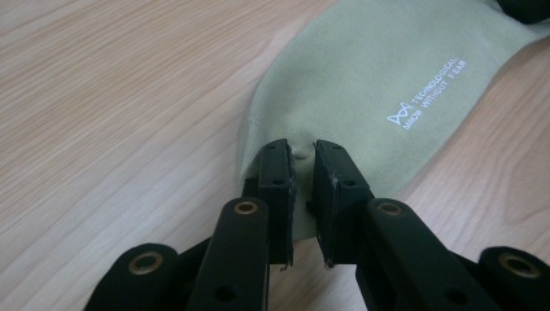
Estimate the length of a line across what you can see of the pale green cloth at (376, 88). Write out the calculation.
Actual span: about 7.5 cm
Edges: (310, 25), (439, 147)
Apparent span = sqrt((439 - 310)^2 + (147 - 25)^2) = 178 px
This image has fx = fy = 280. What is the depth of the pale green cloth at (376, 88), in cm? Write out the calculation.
Distance from the camera = focal length * actual span / apparent span = 280 * 7.5 / 178 = 11.8 cm
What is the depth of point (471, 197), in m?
0.116
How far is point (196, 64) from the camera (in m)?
0.133
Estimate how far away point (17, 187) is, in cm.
11.2
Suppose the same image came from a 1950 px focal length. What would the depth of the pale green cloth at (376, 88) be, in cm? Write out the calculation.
Distance from the camera = focal length * actual span / apparent span = 1950 * 7.5 / 178 = 82.2 cm
